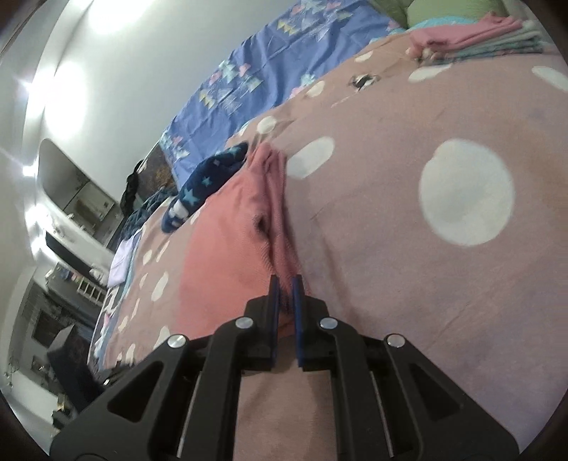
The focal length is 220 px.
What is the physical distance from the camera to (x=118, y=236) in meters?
2.588

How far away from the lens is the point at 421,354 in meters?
0.056

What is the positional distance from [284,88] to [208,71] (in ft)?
1.868

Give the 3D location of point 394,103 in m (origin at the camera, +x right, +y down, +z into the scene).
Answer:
(0.120, -0.132, 0.188)

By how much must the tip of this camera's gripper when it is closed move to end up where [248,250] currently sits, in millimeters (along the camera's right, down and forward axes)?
(-29, -16, 38)

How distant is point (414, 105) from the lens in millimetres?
161

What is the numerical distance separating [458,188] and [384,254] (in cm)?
6.5

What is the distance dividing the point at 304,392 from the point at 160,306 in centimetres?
34.2

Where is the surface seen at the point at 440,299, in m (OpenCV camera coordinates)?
(0.079, 0.038, 0.085)

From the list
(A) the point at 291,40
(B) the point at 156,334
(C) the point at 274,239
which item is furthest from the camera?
(A) the point at 291,40

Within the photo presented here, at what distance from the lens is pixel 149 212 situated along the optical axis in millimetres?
1183

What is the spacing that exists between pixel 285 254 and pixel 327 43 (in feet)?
3.500

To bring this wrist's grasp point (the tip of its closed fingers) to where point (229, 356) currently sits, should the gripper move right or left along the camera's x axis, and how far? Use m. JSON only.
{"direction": "left", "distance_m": 0.019}

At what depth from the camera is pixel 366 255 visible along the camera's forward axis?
0.435ft

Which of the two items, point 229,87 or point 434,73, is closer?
point 434,73

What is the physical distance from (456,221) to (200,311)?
21.6 centimetres

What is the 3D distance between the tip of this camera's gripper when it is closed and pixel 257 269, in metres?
0.033

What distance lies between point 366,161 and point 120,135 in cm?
191.1

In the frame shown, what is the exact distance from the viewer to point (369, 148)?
0.594 ft

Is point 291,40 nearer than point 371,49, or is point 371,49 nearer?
point 371,49

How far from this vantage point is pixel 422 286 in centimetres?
9.6

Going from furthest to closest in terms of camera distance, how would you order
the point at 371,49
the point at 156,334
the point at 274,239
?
the point at 371,49, the point at 156,334, the point at 274,239

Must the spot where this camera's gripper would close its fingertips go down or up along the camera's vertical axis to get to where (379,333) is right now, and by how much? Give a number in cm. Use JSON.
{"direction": "down", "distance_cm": 2.3}

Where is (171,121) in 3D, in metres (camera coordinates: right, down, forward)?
(-0.710, -0.649, 1.127)

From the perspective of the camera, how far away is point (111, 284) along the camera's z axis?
0.858 m

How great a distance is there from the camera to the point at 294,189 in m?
0.230

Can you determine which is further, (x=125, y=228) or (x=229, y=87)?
(x=125, y=228)
